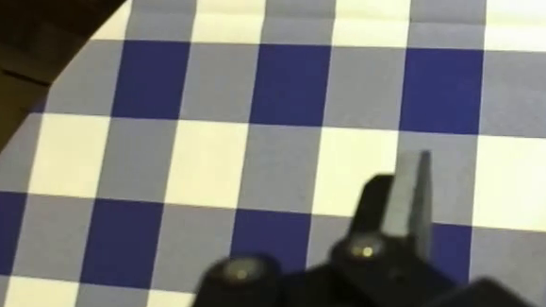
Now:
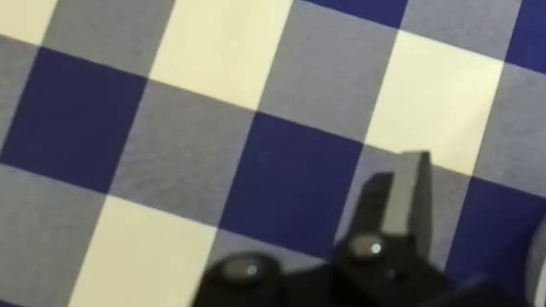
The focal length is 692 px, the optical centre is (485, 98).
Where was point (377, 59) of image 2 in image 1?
[467, 160]
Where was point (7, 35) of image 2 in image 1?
[214, 206]
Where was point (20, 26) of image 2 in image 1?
[221, 198]
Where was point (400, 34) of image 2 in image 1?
[480, 138]
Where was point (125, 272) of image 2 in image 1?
out of view
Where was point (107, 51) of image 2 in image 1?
[280, 201]
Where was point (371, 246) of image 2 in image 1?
on the gripper
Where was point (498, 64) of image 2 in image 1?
out of view
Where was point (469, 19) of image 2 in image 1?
[527, 114]
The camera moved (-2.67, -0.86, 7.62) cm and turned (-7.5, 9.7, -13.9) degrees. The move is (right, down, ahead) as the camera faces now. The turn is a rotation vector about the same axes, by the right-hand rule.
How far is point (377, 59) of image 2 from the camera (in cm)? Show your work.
In image 1: (467, 160)
Lens distortion: small
Without the rotation = (467, 160) rotated by (7.5, -9.7, 13.9) degrees = (346, 50)
Parallax in x = 346 - 377 = -31 px
Pixels from centre = 346 - 485 = -139 px
Depth = (focal length * move right - pixels from centre * move ahead) / parallax = (692 * (-2.67) - (-139) * 7.62) / (-31) = (-1847.64 - (-1059.18)) / (-31) = -788.46 / (-31) = 25.4 cm
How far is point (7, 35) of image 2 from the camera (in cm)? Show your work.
In image 1: (214, 206)
Lens distortion: small
Without the rotation = (214, 206) rotated by (7.5, -9.7, 13.9) degrees = (62, 32)
Parallax in x = 62 - 7 = 55 px
Pixels from centre = 62 - 485 = -423 px
Depth = (focal length * move right - pixels from centre * move ahead) / parallax = (692 * (-2.67) - (-423) * 7.62) / 55 = (-1847.64 - (-3223.26)) / 55 = 1375.62 / 55 = 25.0 cm
